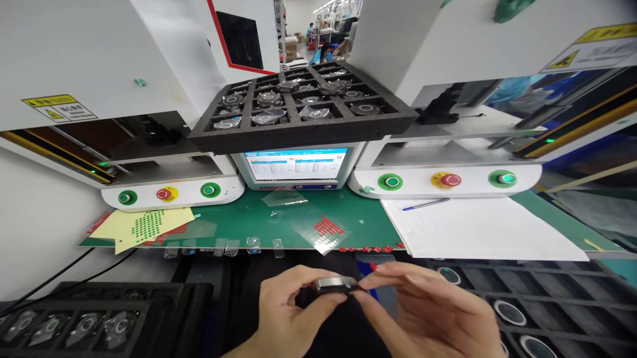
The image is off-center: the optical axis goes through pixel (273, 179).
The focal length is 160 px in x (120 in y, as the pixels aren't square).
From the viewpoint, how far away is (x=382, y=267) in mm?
140

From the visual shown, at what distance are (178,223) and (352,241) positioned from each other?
0.460m

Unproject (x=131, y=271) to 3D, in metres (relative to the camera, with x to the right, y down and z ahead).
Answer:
(-0.608, 0.524, 0.681)

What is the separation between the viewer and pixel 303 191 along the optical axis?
0.466m

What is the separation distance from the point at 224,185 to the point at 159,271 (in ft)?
2.406

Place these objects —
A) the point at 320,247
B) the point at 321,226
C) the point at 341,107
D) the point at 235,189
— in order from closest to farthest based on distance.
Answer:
the point at 341,107, the point at 320,247, the point at 321,226, the point at 235,189

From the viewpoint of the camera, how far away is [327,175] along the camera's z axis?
410 mm

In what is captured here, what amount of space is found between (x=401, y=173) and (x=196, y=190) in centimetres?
56.0

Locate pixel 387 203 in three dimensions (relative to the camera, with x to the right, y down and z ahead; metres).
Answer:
(0.305, 0.085, 0.427)

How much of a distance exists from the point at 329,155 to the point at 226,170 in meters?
0.263

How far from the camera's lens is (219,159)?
38.6 centimetres

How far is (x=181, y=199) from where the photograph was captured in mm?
464

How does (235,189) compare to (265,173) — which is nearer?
(265,173)

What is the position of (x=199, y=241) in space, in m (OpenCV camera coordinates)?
(-0.191, 0.210, 0.405)

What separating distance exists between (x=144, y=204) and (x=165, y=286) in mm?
288

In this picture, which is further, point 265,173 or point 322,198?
point 322,198

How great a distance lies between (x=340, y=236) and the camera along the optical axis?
1.226 ft

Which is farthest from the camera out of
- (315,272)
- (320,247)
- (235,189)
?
(235,189)

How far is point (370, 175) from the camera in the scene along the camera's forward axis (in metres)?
0.418

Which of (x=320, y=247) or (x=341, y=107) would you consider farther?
(x=320, y=247)

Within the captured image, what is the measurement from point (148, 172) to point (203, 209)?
0.247 m

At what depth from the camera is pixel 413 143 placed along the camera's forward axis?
16.95 inches

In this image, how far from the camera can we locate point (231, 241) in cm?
39.4
